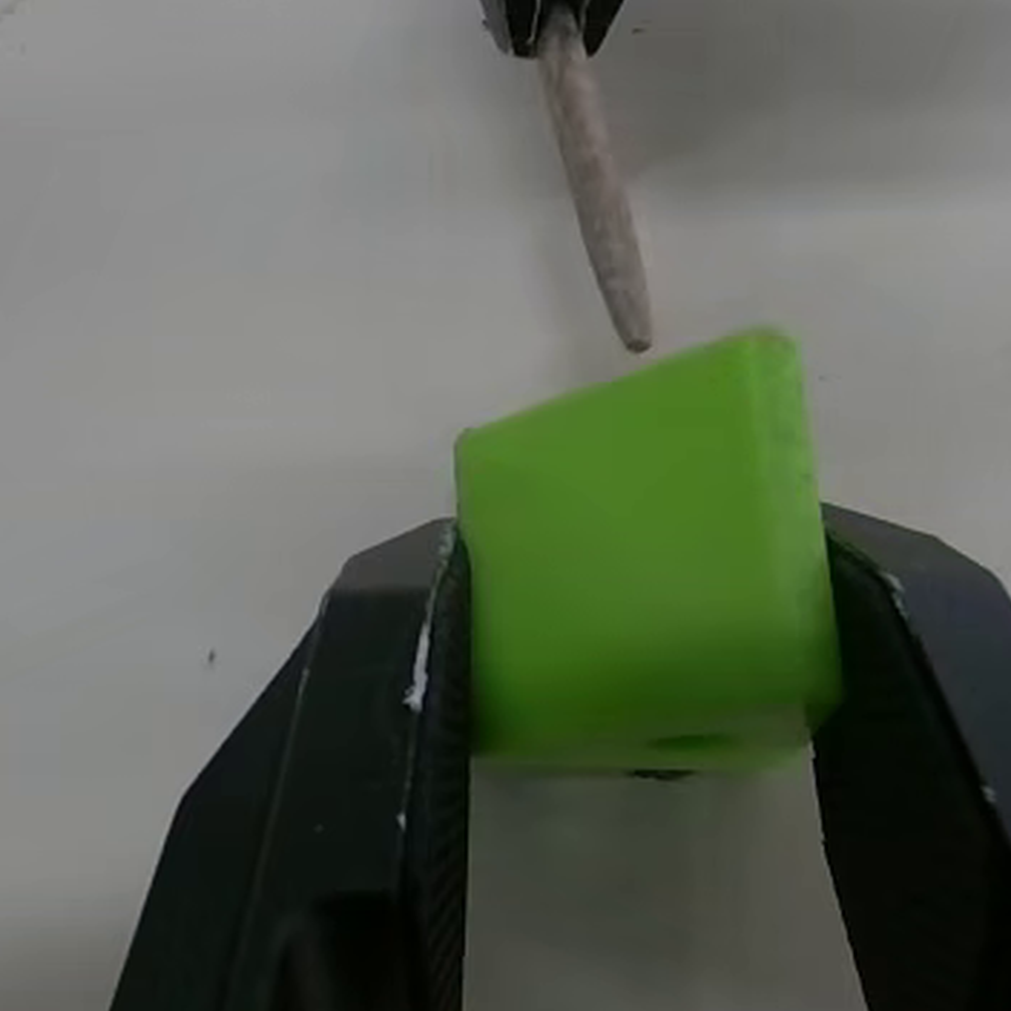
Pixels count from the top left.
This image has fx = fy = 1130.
- the lime green block real width (mm): 27
- the lime green block z distance from camera (mm): 82
